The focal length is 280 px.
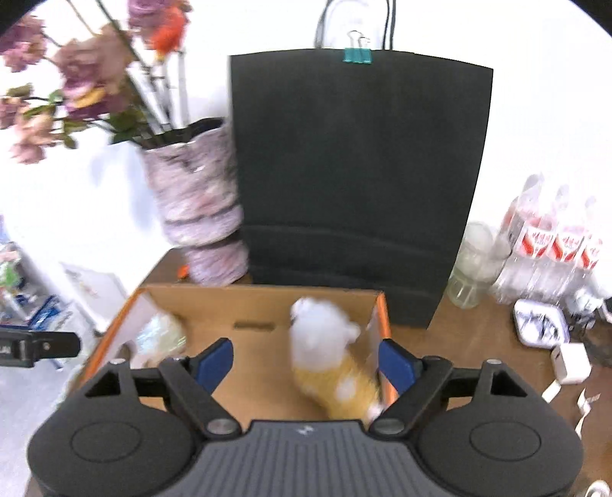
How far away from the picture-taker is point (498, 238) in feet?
1.155

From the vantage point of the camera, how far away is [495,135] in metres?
0.269

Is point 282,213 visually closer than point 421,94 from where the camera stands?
No

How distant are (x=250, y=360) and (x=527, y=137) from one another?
0.459 metres

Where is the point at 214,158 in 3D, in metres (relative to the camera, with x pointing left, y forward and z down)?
(0.110, 0.303, -0.139)

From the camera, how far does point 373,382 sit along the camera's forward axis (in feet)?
0.850

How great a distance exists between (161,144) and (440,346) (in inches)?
16.79

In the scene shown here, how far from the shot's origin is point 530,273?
0.333 meters

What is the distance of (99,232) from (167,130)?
0.528 m

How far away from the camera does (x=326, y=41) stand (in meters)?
0.240

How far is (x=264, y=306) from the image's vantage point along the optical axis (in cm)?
34.8

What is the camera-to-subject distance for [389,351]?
0.120 meters

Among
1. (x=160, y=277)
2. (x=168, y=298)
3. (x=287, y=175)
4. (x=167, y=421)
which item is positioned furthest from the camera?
(x=160, y=277)

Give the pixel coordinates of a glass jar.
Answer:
(472, 268)

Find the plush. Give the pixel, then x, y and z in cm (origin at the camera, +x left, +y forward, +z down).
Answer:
[331,363], at (-2.2, 25.7, 8.2)

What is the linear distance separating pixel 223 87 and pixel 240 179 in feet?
0.496

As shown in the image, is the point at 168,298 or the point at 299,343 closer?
the point at 299,343

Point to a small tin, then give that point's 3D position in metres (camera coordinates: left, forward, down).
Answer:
(539, 325), at (-0.353, 0.321, 0.075)

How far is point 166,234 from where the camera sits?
360 mm

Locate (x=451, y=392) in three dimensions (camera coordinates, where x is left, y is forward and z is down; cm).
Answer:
(-5.0, 8.3, 4.0)
